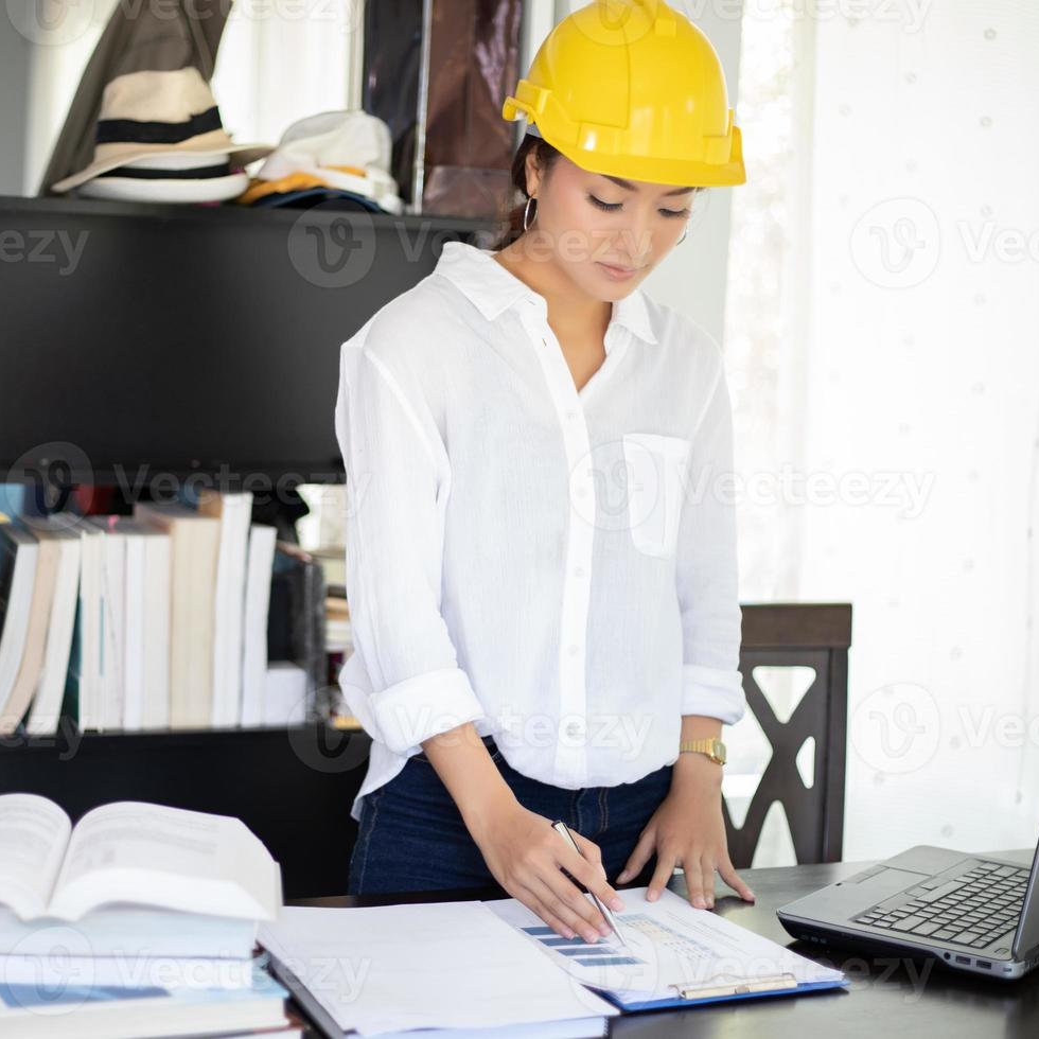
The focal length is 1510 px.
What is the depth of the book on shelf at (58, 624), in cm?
243.8
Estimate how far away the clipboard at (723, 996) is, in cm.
121.9
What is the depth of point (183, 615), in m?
2.518
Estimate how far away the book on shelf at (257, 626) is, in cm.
254.3
